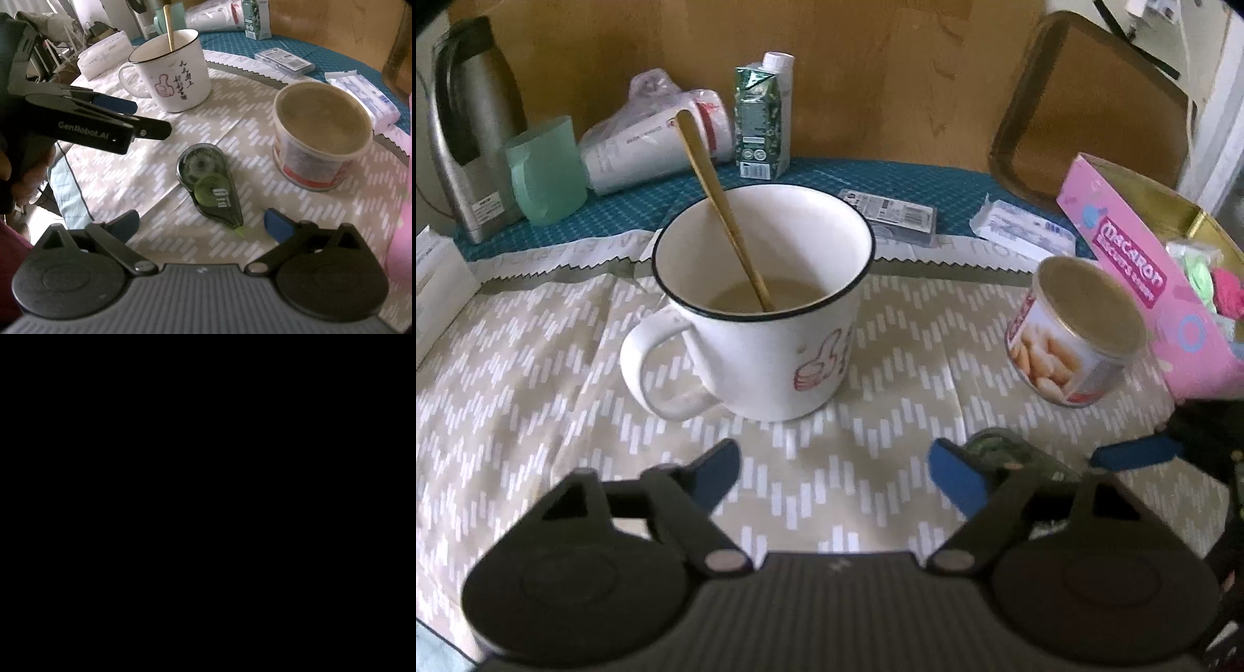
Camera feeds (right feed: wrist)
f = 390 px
<question>Report the depth value at the mug at 761,362. In mm, please.</question>
<answer>I'd say 147 millimeters.</answer>
<question>Which of the spot at pixel 838,342 and the spot at pixel 908,351 is at the greater distance from the camera?</question>
<answer>The spot at pixel 908,351, it's more distant.</answer>
<question>Say the depth of the spot at pixel 933,175. In mm, please.</question>
<answer>Somewhere near 402 millimeters.</answer>
<question>Find the depth of the spot at pixel 789,95. In mm, please.</question>
<answer>310 millimeters or so.</answer>
<question>What's the depth of the spot at pixel 1083,414 in this frame in mm?</question>
<answer>It's roughly 215 millimeters from the lens.</answer>
<question>Is the spot at pixel 934,236 or the spot at pixel 877,412 the nearer one?</question>
<answer>Pretty sure it's the spot at pixel 877,412.</answer>
<question>Tell me the distance between the mug at 761,362 and the spot at pixel 877,412. In mm, please.</question>
<answer>I'd say 82 millimeters.</answer>
